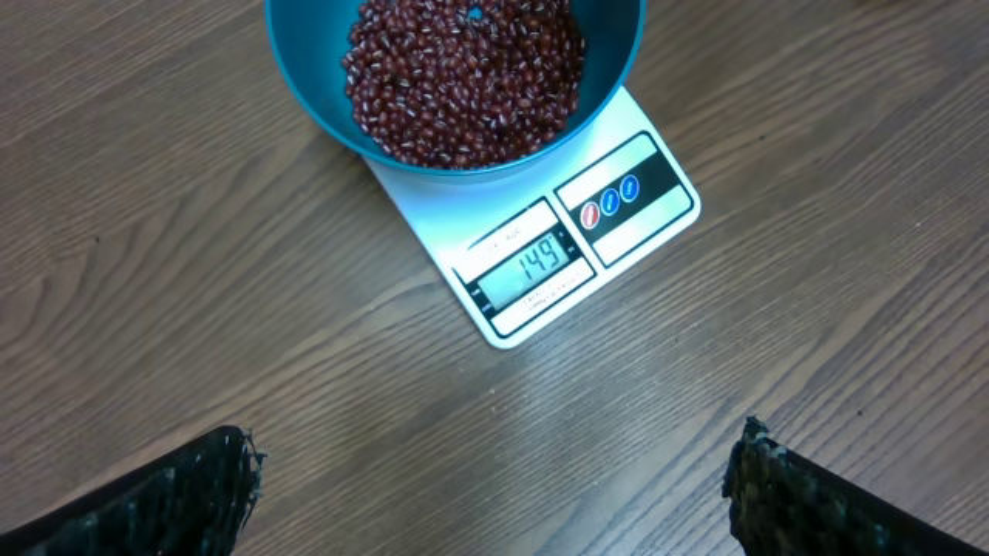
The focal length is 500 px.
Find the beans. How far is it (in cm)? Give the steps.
Position in the image: (462, 77)
Edges: (346, 84), (578, 84)
Apparent size = 578 − 346 = 232 px
Physical size ≈ 12.4 cm
Distance = focal length × physical size ÷ apparent size = 500 × 12.4 ÷ 232 = 26.7 cm
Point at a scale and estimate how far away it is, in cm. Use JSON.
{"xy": [441, 209], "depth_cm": 28.9}
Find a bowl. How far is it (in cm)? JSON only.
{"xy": [302, 77], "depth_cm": 22.6}
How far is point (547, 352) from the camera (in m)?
0.301
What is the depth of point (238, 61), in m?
0.323
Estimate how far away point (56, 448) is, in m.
0.290
